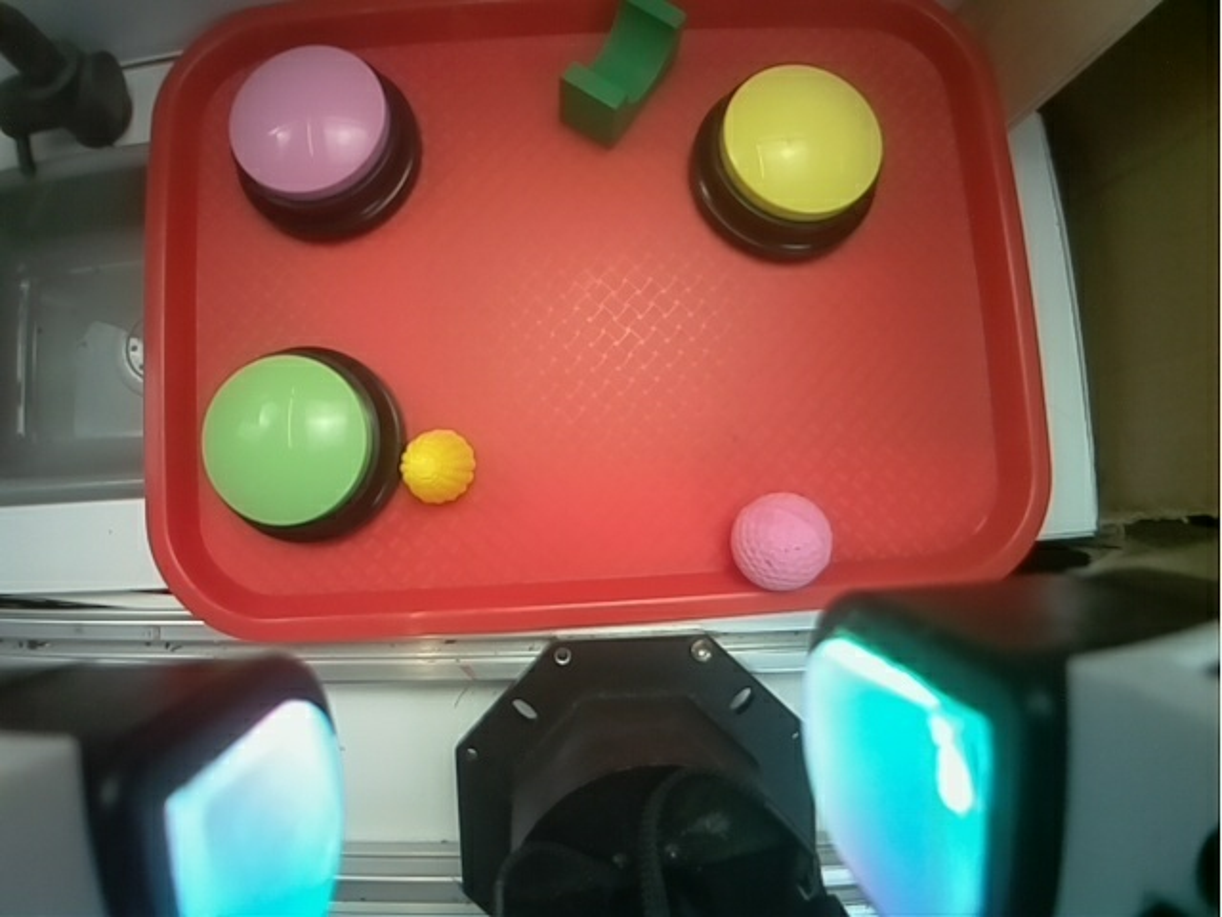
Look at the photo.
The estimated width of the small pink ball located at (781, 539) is 4 centimeters.
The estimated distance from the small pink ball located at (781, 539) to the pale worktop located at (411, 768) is 20 centimeters.
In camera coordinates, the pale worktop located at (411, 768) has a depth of 29 centimeters.
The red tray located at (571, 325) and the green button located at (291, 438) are 13 centimeters apart.
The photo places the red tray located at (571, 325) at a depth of 29 centimeters.
